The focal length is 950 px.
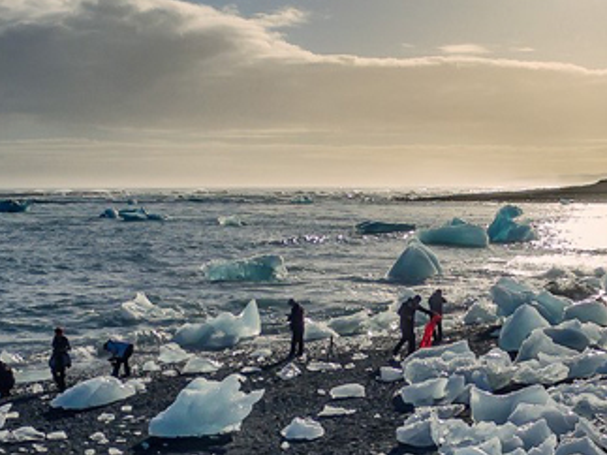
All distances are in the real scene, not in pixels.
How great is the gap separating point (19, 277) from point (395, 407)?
70.9 feet

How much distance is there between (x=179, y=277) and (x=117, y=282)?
2.69 m

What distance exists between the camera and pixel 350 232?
59.4m

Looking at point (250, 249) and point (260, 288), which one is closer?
point (260, 288)

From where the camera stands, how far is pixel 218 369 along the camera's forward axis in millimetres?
14903

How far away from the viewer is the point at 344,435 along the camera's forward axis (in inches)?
399

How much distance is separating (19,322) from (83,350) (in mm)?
4427

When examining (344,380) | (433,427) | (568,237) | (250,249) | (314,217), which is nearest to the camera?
(433,427)

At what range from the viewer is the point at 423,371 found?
12.4 meters

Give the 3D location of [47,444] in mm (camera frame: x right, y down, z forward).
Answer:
(-2711, 2319, 10066)

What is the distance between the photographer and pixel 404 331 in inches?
615

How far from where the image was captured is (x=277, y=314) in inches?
874

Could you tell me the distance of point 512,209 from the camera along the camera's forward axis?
49.3 m

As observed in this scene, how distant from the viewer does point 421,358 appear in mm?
12942

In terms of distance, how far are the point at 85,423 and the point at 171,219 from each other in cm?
6332

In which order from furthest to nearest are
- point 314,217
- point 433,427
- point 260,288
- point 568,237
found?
1. point 314,217
2. point 568,237
3. point 260,288
4. point 433,427

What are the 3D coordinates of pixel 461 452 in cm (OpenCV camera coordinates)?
(131, 186, 771)

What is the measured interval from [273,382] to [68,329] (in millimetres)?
7990

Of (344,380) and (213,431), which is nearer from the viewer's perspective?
(213,431)

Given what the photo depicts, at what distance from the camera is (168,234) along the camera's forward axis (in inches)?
2167

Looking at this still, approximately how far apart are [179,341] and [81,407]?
231 inches

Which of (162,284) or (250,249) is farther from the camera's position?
(250,249)

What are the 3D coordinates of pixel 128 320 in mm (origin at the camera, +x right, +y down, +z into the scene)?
(-3870, 2097, 21185)
